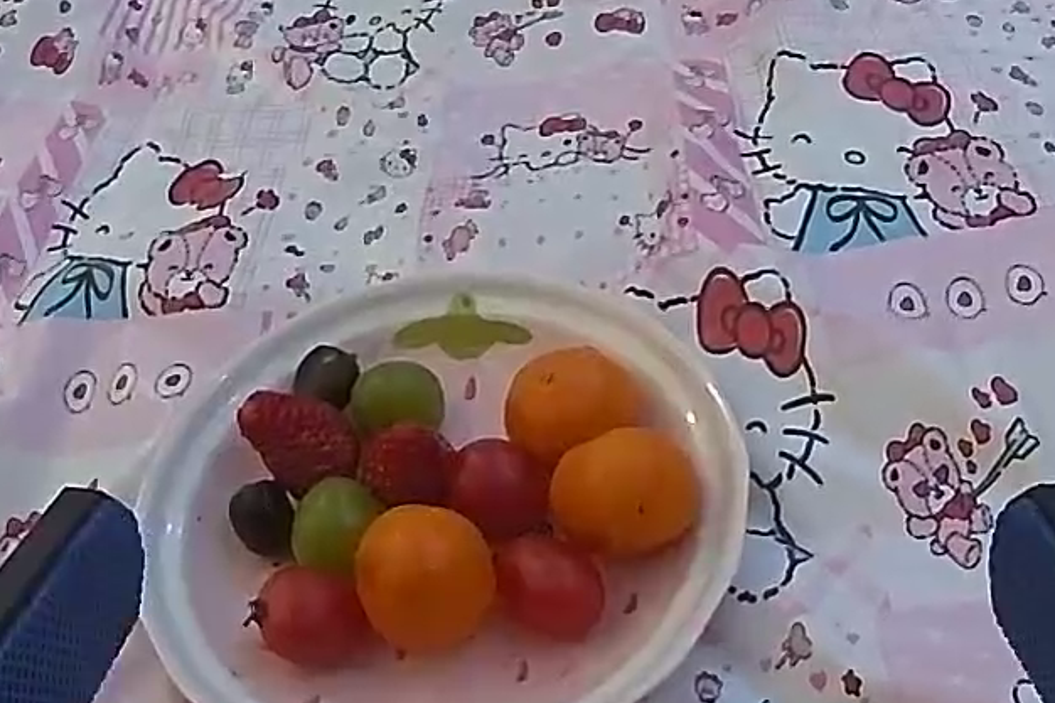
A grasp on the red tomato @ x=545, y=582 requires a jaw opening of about 3.1 cm.
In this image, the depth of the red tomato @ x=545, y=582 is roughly 29.0 cm.
